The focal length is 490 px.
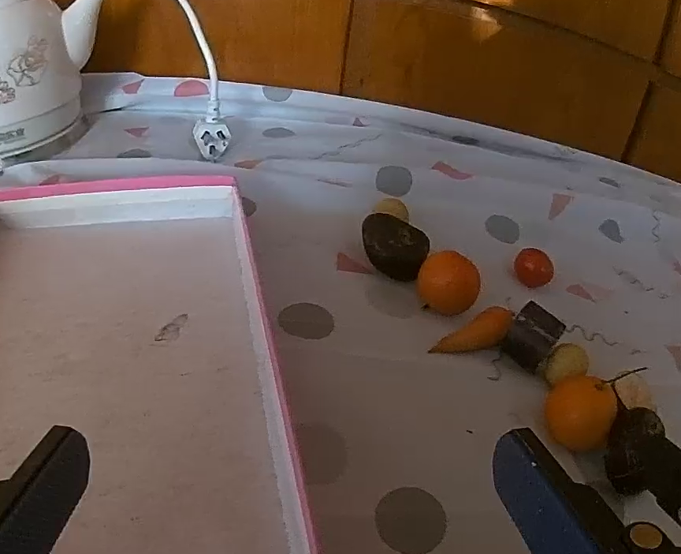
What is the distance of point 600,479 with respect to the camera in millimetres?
210

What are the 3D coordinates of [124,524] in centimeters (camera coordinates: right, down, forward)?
(-8.0, 9.4, 15.3)

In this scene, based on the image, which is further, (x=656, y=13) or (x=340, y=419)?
(x=656, y=13)

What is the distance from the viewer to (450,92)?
520 mm

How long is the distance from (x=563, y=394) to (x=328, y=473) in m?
0.127

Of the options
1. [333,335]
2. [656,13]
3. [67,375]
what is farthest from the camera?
[656,13]

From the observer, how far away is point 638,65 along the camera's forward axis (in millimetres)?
491

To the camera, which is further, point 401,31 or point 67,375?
point 401,31

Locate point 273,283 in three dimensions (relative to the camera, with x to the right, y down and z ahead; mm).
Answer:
(-39, 4, 281)

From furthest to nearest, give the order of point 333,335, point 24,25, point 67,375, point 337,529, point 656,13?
point 656,13 → point 24,25 → point 333,335 → point 67,375 → point 337,529

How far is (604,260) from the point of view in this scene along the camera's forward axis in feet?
1.288

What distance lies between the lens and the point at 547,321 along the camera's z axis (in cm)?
25.7

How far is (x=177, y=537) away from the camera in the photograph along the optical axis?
0.154m

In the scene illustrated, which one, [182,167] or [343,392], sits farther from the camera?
[182,167]

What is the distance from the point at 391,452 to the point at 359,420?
0.072 feet

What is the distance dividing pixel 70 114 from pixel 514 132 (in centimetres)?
49.3

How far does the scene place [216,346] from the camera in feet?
0.765

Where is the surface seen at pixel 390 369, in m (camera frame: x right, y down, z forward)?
(0.026, 0.047, 0.245)

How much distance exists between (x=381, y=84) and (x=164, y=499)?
18.76 inches

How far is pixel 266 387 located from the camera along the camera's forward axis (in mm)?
205

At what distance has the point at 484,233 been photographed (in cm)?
38.6

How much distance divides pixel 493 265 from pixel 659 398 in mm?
158

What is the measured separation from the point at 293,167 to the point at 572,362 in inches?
10.18
